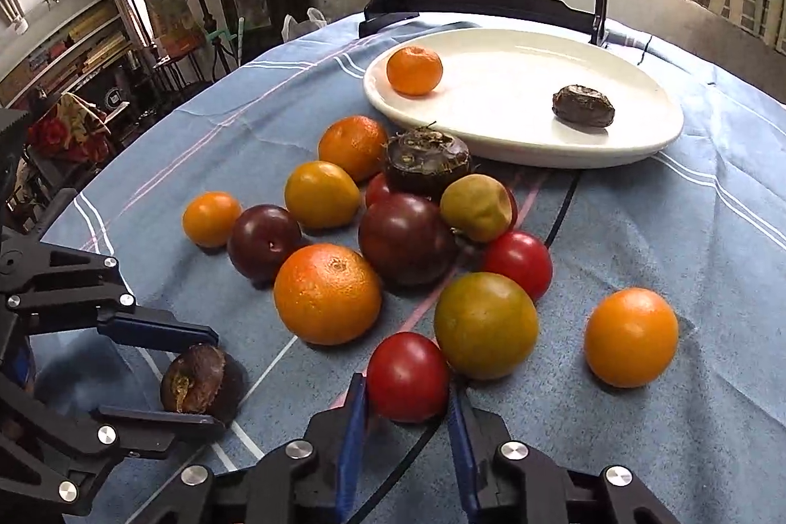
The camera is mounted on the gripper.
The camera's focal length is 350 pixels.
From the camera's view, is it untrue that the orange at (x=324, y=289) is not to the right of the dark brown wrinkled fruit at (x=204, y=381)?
yes
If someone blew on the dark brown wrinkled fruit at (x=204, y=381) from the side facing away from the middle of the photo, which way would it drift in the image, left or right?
right
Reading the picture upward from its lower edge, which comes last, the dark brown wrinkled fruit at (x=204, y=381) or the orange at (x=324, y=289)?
the orange
